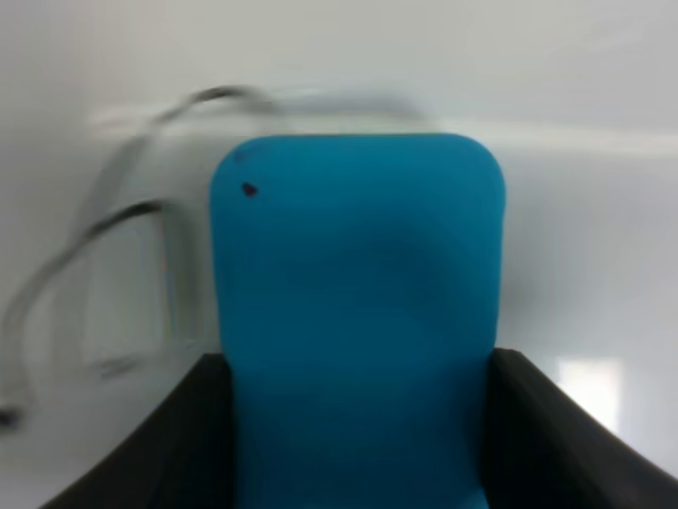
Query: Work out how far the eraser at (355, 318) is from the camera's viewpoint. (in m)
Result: The eraser at (355, 318) sits about 0.108 metres away.
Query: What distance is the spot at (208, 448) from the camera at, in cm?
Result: It's 9.6 centimetres away.
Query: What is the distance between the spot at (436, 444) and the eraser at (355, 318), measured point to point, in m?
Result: 0.028 metres or so.
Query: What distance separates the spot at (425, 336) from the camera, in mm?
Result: Approximately 109 millimetres.
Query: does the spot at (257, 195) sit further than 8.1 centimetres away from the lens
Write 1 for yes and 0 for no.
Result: 1
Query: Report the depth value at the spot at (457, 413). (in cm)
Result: About 11.3 centimetres.
